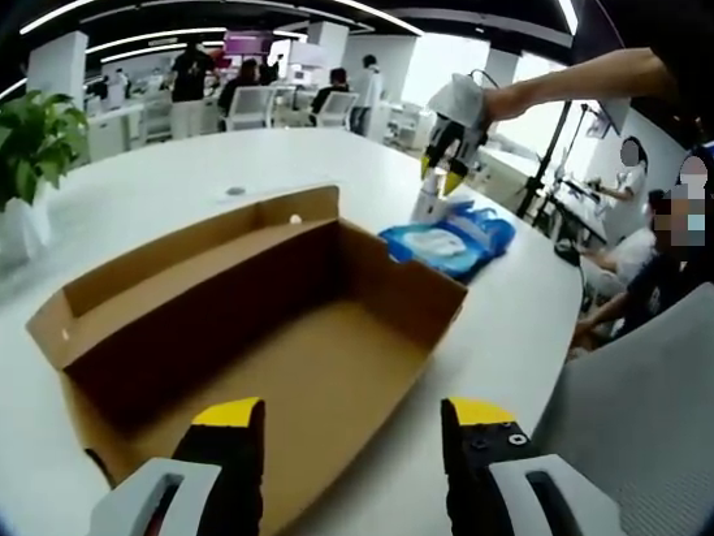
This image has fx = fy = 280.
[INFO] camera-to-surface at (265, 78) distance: 85.9 inches.
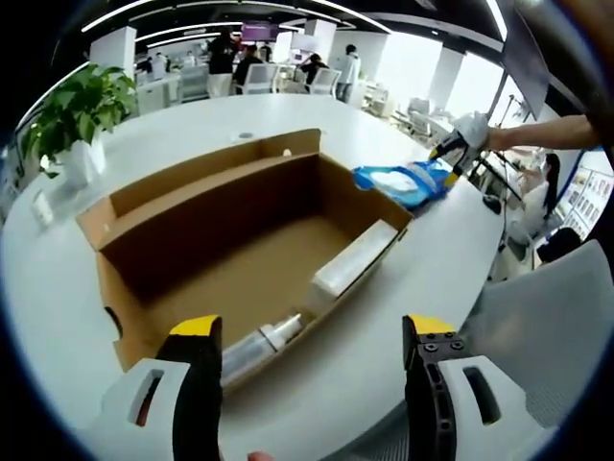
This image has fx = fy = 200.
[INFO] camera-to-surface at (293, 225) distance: 11.1 inches.
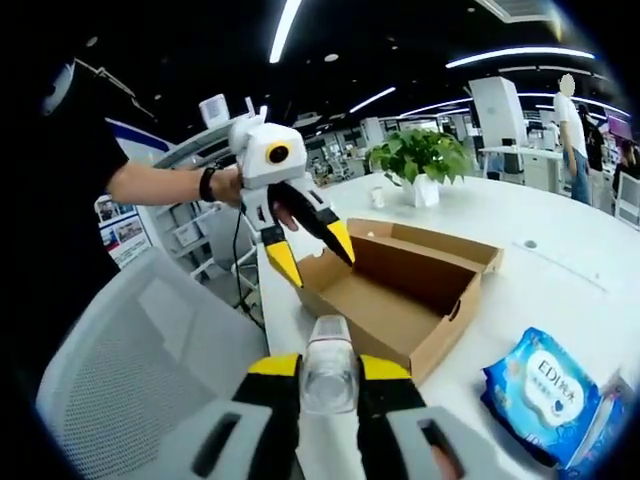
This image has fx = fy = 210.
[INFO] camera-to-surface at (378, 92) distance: 159.1 inches.
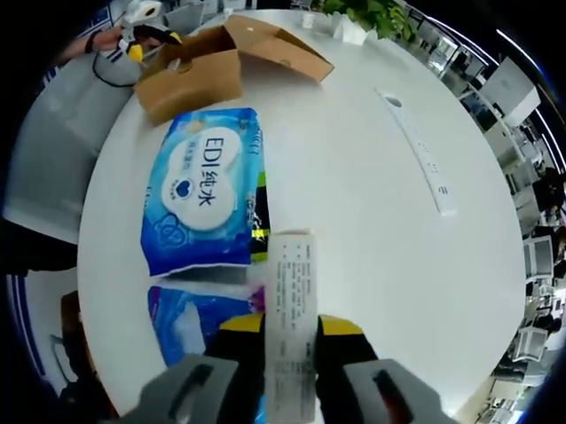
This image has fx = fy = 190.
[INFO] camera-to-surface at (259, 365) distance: 2.2 inches.
